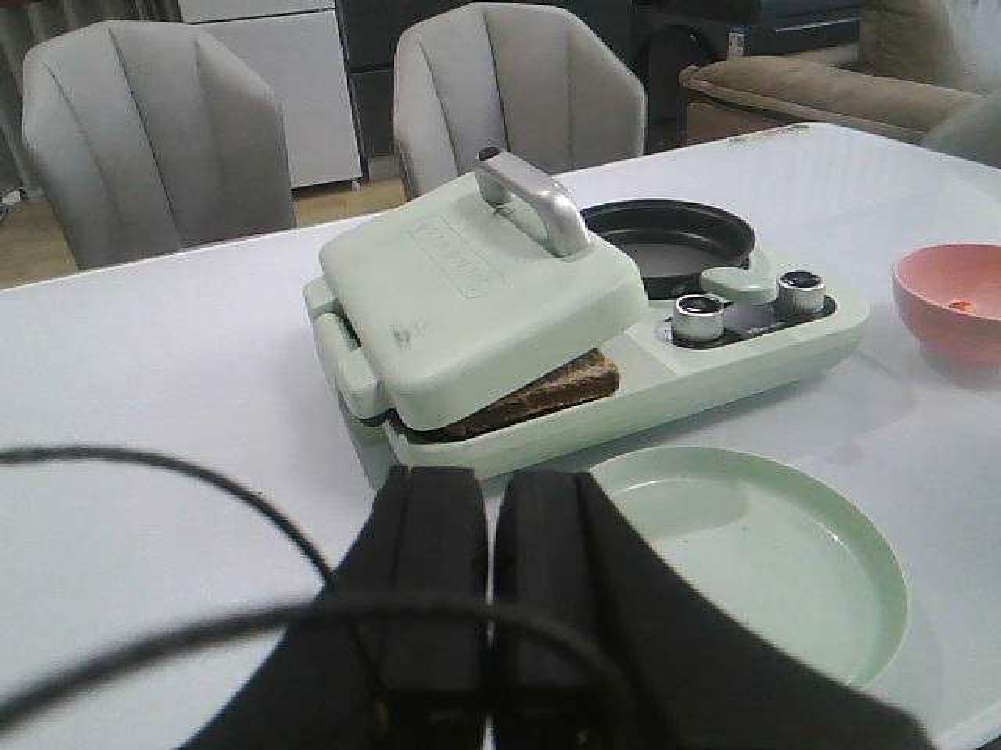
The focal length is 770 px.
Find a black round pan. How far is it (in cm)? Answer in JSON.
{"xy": [676, 238], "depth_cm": 67.5}
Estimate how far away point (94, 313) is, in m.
0.750
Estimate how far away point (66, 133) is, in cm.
144.9
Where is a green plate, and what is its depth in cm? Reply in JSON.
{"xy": [762, 538], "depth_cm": 42.7}
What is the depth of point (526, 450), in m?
0.458
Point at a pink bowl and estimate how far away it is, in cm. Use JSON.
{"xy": [947, 285], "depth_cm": 61.4}
